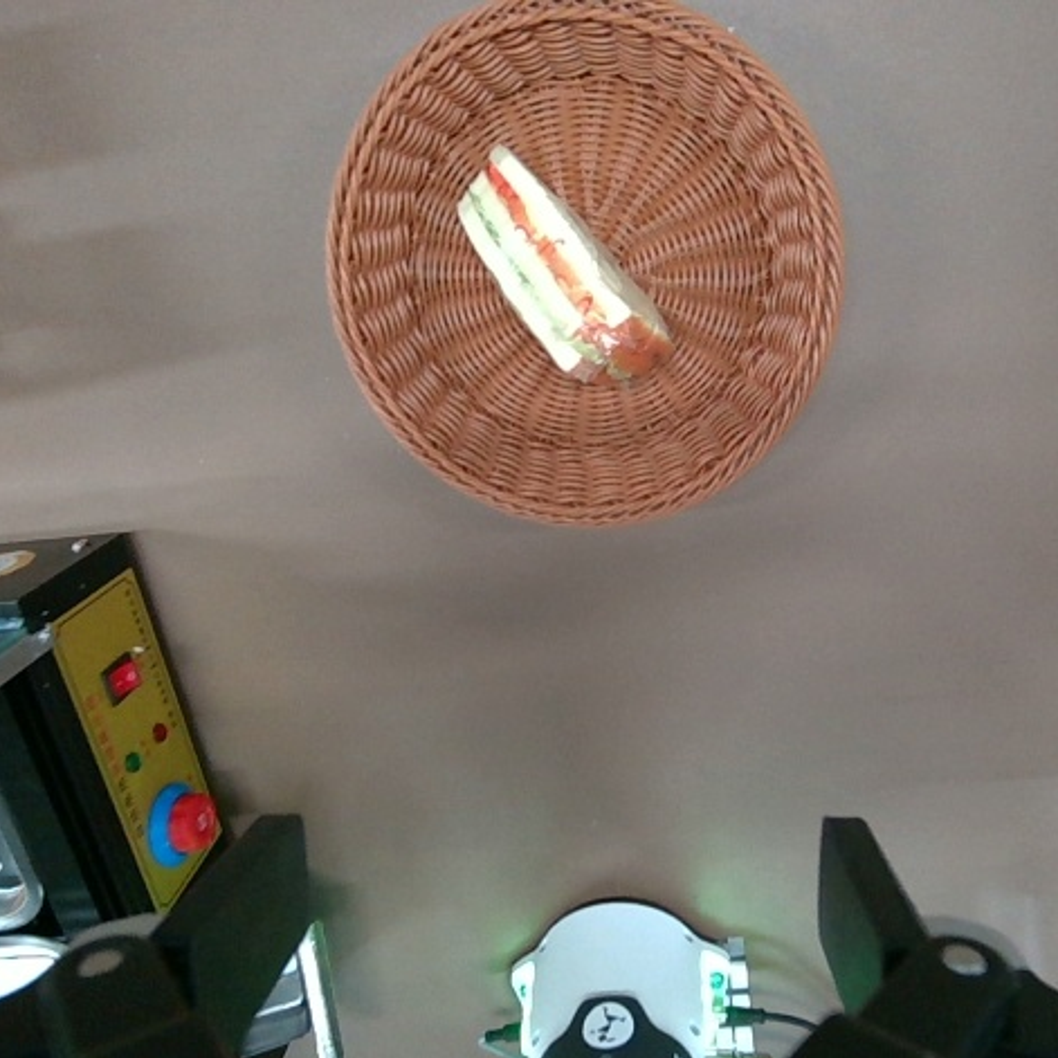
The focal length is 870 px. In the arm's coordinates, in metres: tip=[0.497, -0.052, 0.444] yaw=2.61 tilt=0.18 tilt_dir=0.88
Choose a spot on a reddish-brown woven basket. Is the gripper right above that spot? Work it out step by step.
Reddish-brown woven basket: pixel (686, 156)
Spot straight below the gripper: (629, 412)
Error right in the image ≈ 0.036 m
Error up in the image ≈ 0.152 m
Image right, in the arm's axes = (cos(yaw), sin(yaw)) = (cos(2.61), sin(2.61)) = (-0.862, 0.507)
Image up, in the arm's axes = (-sin(yaw), cos(yaw)) = (-0.507, -0.862)
Move = error right * image right + error up * image up = 0.036 * (-0.862, 0.507) + 0.152 * (-0.507, -0.862) = (-0.108, -0.113) m
New position = tip + move = (0.497, -0.052) + (-0.108, -0.113) = (0.389, -0.165) m
Distance to move = sqrt((-0.108)^2 + (-0.113)^2) = 0.156 m
Lined up (within 0.02 m)? 0.156 >= 0.02, so no
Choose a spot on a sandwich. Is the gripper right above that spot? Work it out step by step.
Sandwich: pixel (596, 324)
Spot straight below the gripper: (629, 412)
Error right in the image ≈ -0.012 m
Error up in the image ≈ 0.066 m
Image right, in the arm's axes = (cos(yaw), sin(yaw)) = (cos(2.61), sin(2.61)) = (-0.862, 0.507)
Image up, in the arm's axes = (-sin(yaw), cos(yaw)) = (-0.507, -0.862)
Move = error right * image right + error up * image up = -0.012 * (-0.862, 0.507) + 0.066 * (-0.507, -0.862) = (-0.023, -0.063) m
New position = tip + move = (0.497, -0.052) + (-0.023, -0.063) = (0.474, -0.115) m
Distance to move = sqrt((-0.023)^2 + (-0.063)^2) = 0.067 m
Lined up (within 0.02 m)? 0.067 >= 0.02, so no
